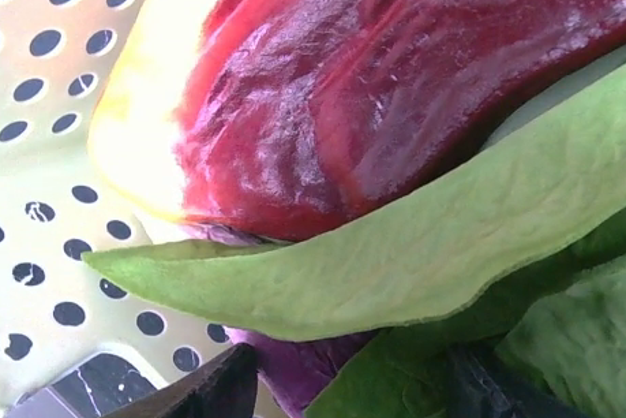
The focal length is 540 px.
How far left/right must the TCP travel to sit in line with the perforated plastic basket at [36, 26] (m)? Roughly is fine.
Laterally, the perforated plastic basket at [36, 26] lies away from the gripper tips by 0.10 m to the left.

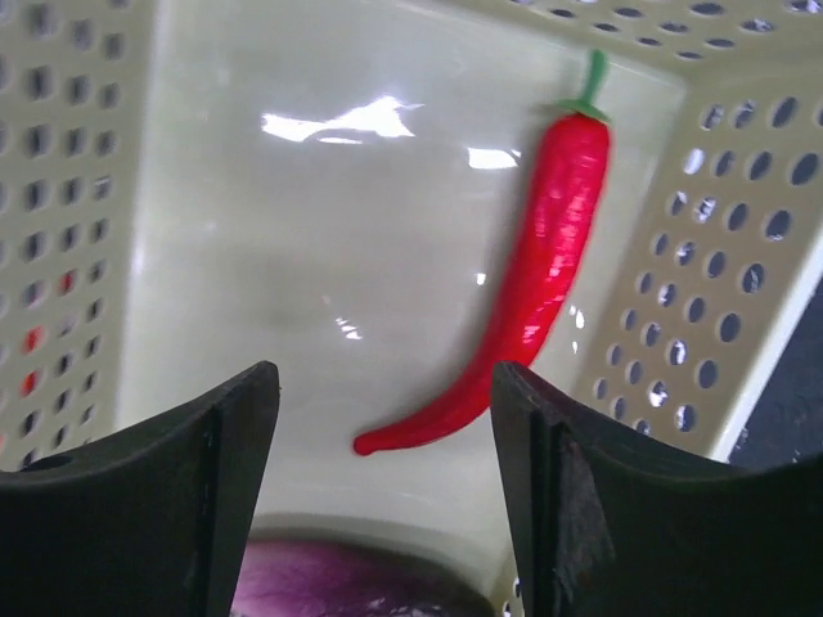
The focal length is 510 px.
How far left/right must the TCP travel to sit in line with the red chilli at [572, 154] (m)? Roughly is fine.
Laterally, the red chilli at [572, 154] lies away from the gripper tips by 0.07 m to the right.

